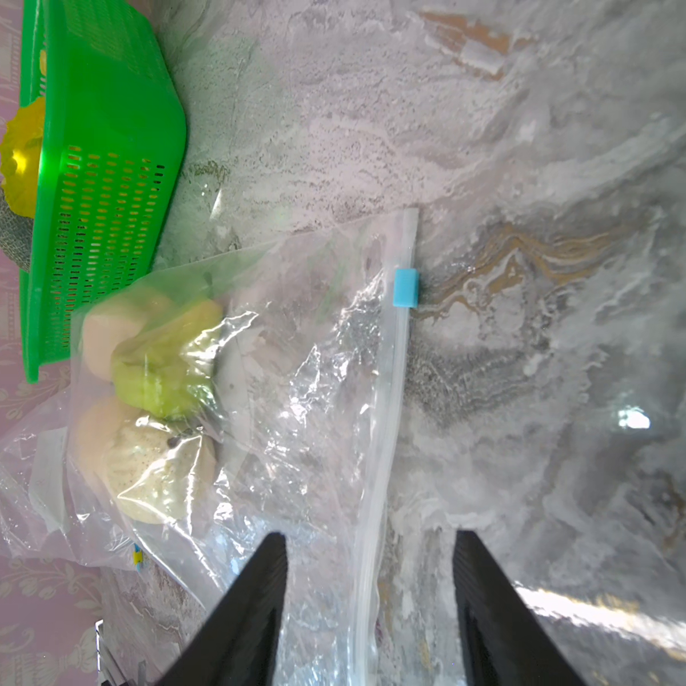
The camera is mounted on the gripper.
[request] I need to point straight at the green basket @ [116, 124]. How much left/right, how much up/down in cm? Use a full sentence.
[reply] Move the gripper 18.9 centimeters to the left and 9.2 centimeters up.
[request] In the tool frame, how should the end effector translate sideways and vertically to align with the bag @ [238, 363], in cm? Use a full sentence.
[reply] Move the gripper 9.3 centimeters to the left and 4.9 centimeters down.
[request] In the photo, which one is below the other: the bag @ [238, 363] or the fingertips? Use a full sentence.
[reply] In the photo, the fingertips are below the bag @ [238, 363].
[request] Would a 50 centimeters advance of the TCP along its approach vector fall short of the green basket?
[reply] No.
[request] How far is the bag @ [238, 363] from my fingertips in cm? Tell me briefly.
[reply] Approximately 20.2 centimeters.
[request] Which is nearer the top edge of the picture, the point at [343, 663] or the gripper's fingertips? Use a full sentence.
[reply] The gripper's fingertips are closer to the top edge than the point at [343, 663].
